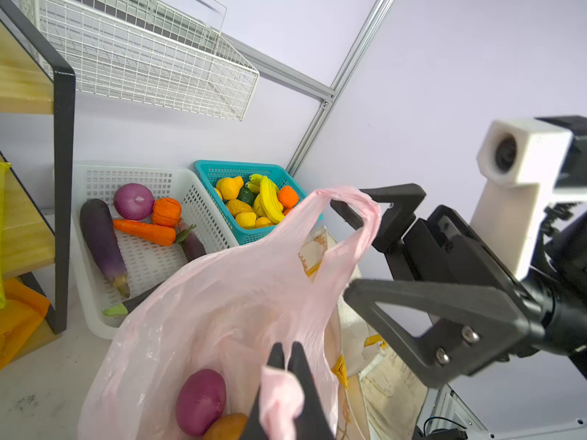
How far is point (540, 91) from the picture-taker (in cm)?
51.9

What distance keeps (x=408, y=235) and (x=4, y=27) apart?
40.2 cm

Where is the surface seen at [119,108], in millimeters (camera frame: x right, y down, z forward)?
(-333, -199, 465)

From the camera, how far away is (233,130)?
67.2 cm

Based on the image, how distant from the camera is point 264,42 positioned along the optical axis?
1.784ft

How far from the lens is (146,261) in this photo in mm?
501

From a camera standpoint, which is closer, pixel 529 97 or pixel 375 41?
pixel 529 97

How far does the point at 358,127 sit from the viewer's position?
0.774 m

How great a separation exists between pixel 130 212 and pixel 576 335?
63.3 cm

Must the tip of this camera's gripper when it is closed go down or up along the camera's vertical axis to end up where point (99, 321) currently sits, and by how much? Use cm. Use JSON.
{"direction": "down", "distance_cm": 6.9}

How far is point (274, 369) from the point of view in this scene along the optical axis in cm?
7.8

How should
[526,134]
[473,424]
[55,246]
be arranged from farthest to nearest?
[473,424] → [55,246] → [526,134]

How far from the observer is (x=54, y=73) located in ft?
0.560

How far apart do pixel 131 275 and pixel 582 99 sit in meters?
0.921

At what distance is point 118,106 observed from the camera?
18.21 inches

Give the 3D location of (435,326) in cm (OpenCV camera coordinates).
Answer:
(8.2, 5.8, 14.6)

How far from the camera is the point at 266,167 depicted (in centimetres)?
84.4

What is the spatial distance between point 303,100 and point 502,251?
70.9cm

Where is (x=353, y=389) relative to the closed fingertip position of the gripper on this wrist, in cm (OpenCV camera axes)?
(7.9, 15.1, 22.3)

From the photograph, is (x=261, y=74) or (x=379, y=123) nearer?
(x=261, y=74)

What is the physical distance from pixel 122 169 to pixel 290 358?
576 millimetres

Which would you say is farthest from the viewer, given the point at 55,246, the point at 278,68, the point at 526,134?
the point at 278,68

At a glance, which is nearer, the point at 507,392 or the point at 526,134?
the point at 526,134

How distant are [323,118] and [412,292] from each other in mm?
785

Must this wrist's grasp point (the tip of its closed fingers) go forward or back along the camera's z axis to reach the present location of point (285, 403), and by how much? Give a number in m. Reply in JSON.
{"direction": "back", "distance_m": 0.029}

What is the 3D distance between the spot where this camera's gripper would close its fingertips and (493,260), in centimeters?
14.6

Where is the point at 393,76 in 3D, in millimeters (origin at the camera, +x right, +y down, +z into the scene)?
(280, -377, 693)
